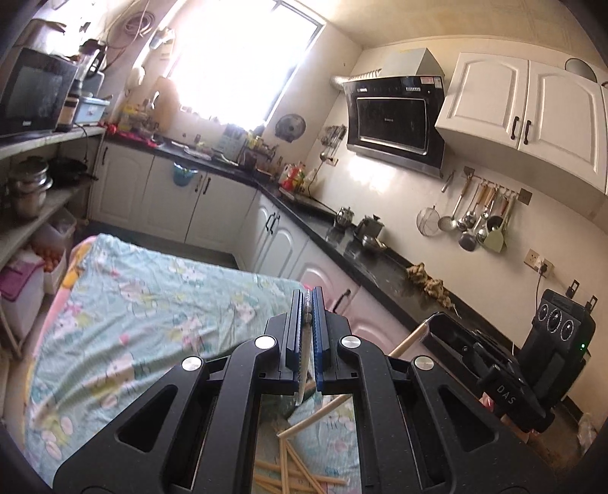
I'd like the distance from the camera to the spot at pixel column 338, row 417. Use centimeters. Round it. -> Depth: 38 centimeters.
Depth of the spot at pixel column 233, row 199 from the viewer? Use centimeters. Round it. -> The camera is 167 centimeters from the spot at pixel column 233, row 199.
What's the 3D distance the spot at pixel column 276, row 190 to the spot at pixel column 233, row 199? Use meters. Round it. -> Looks like 0.34 meters.
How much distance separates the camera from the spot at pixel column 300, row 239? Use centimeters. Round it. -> I'd estimate 116 centimeters.
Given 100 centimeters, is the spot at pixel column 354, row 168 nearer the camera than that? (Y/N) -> N.
